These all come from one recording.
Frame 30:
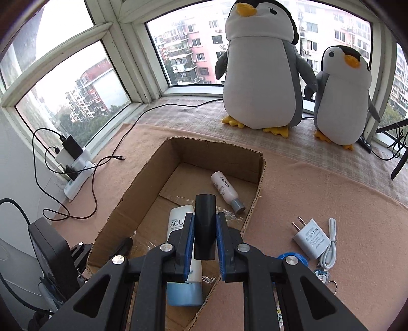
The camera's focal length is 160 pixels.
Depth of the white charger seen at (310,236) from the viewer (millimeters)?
It's roughly 158 mm from the lens.
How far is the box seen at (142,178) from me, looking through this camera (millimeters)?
Estimated at 233 mm.
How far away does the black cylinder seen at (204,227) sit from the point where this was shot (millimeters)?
The black cylinder seen at (204,227) sits about 111 mm away.
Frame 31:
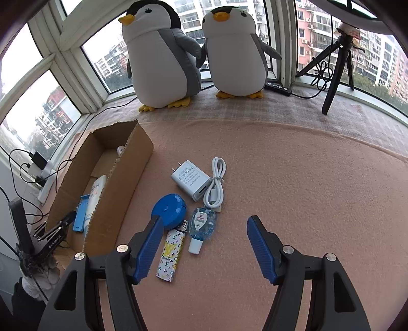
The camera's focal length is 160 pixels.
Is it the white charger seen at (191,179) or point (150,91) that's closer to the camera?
The white charger seen at (191,179) is closer.
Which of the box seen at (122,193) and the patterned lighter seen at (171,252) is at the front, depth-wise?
That would be the patterned lighter.
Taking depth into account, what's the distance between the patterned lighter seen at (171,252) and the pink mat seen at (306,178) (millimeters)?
approx 201 mm
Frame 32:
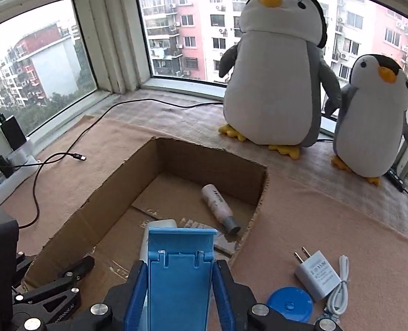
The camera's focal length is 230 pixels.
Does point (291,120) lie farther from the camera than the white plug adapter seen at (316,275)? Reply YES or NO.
YES.
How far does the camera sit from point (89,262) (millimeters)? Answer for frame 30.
It's about 160 mm away.
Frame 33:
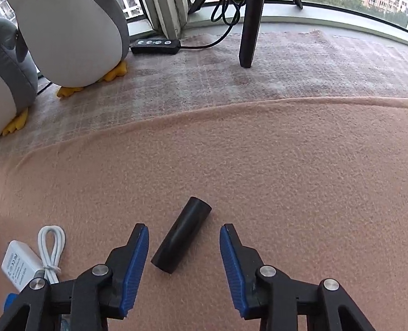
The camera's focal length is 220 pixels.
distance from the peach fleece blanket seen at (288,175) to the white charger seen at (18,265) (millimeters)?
Roughly 230 mm in a straight line.
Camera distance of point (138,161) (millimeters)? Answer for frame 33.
Around 175 mm.
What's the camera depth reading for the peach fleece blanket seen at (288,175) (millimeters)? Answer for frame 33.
Approximately 157 mm.
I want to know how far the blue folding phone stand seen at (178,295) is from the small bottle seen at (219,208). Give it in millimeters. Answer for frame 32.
Just about 161 mm.
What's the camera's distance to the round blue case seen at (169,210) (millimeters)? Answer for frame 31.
The camera is 187 mm from the round blue case seen at (169,210).
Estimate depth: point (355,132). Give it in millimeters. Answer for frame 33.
It's 170 mm away.
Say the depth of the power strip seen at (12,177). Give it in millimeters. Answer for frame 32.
I'd estimate 332 mm.
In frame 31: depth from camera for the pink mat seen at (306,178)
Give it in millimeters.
It's roughly 186 mm from the lens.
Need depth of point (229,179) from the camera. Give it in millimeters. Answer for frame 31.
214 mm.
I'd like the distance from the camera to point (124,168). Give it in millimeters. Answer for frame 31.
Somewhere near 206 mm.
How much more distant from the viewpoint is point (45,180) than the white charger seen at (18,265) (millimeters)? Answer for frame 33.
It's 62 mm farther away.
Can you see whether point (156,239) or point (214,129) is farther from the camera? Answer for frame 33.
Farther: point (214,129)
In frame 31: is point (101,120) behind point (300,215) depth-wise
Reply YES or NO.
YES.
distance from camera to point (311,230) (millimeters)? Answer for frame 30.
Depth: 161 mm.
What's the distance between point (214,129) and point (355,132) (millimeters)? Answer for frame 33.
~138 mm
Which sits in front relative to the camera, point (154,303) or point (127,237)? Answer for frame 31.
point (154,303)
